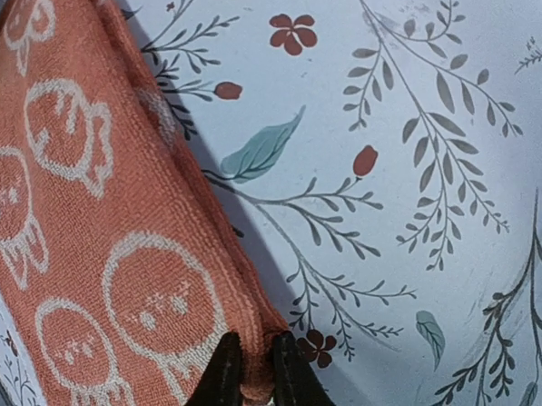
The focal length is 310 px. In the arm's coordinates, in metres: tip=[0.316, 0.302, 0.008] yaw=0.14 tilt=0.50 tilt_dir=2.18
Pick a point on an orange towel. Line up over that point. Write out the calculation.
Orange towel: pixel (121, 270)
Spot straight below the gripper: (259, 340)
Offset right in the image ≈ -0.044 m
Offset up in the image ≈ 0.025 m
Image right, in the arm's axes = (cos(yaw), sin(yaw)) = (cos(0.14), sin(0.14)) = (0.990, 0.140)
Image up, in the arm's axes = (-sin(yaw), cos(yaw)) = (-0.140, 0.990)
Move = offset right × image right + offset up × image up = -0.044 × (0.990, 0.140) + 0.025 × (-0.140, 0.990) = (-0.047, 0.019) m
Goal = tip + move = (0.316, 0.302) + (-0.047, 0.019) = (0.269, 0.321) m
Distance to move = √((-0.047)² + 0.019²) = 0.051 m
Lined up before moving (within 0.02 m)? 0.051 ≥ 0.02, so no
